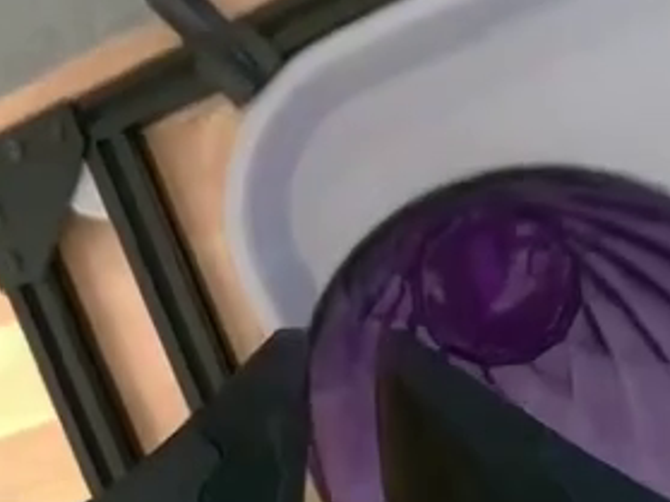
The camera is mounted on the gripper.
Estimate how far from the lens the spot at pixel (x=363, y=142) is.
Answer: 11.9 in
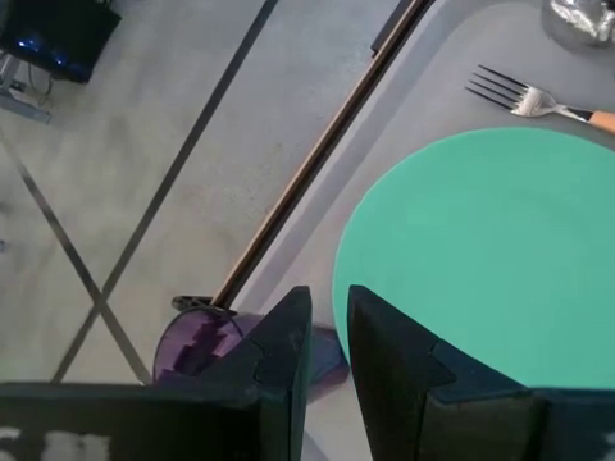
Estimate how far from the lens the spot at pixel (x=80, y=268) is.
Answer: 89.7 in
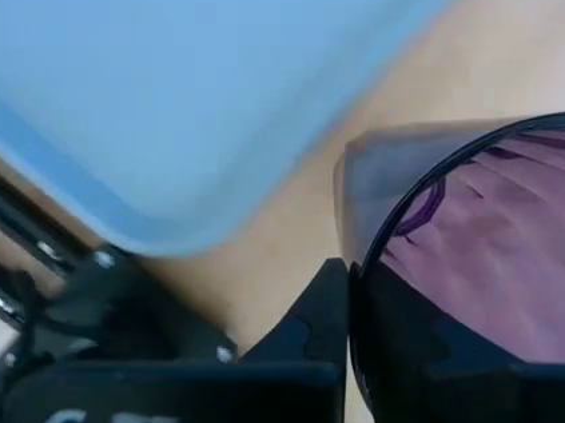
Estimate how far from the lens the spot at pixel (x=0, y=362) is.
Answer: 13.0 in
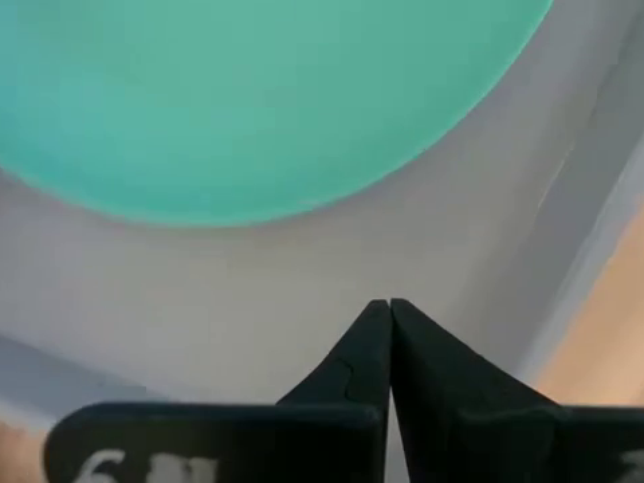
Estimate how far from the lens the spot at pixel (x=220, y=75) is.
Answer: 6.3 in
